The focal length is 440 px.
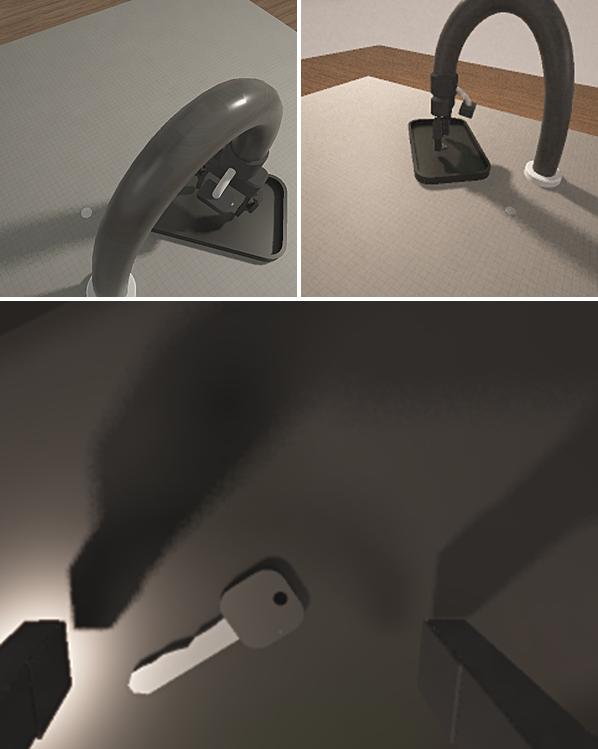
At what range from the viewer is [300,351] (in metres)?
0.106

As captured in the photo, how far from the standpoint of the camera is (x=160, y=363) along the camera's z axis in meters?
0.101

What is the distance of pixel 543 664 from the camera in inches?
5.59

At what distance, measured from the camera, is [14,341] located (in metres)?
0.093

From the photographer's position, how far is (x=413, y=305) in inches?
4.25

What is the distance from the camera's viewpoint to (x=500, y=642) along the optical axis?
138 mm
